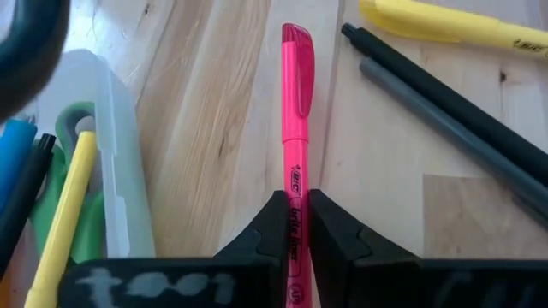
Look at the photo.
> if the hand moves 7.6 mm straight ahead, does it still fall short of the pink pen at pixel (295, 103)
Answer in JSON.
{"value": true}
